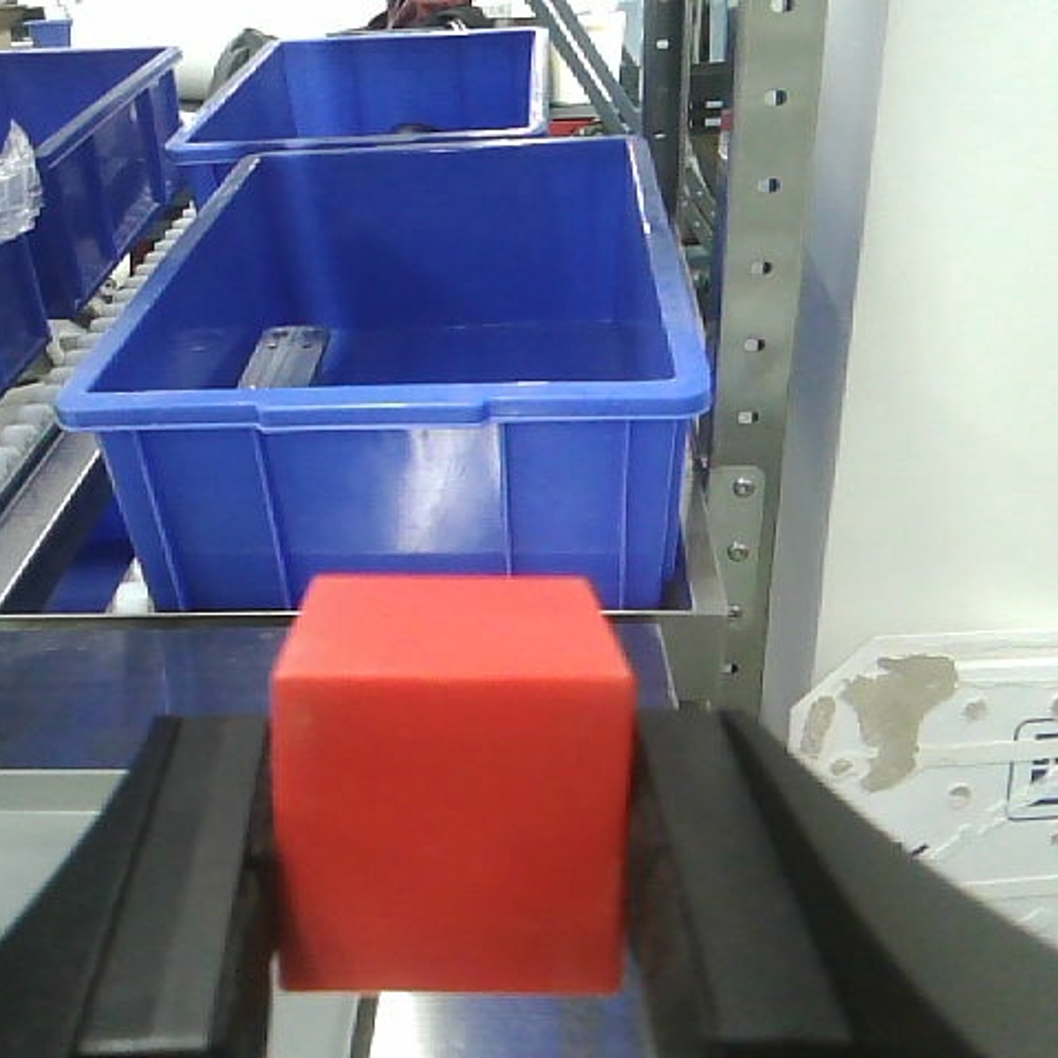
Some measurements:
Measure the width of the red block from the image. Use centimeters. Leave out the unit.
3.3
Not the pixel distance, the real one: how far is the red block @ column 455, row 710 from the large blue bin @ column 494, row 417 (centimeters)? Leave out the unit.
47.1
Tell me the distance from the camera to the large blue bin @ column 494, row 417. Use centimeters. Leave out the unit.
56.3
